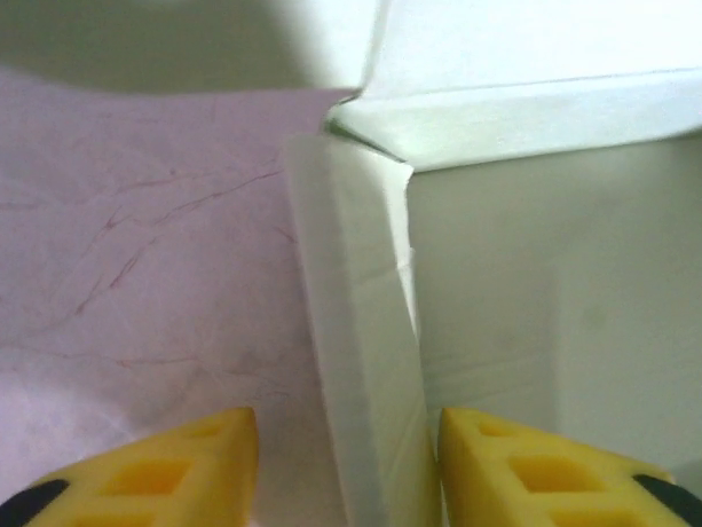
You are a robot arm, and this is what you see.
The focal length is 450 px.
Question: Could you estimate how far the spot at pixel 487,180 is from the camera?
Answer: 10.5 centimeters.

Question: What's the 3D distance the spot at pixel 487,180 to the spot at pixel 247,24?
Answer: 6.4 centimeters.

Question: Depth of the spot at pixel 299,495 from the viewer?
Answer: 9.9 centimeters.

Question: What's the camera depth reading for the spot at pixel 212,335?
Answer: 9.6 centimeters.

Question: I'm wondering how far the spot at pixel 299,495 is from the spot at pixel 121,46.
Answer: 10.4 centimeters.

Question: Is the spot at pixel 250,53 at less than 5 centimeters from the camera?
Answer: No.

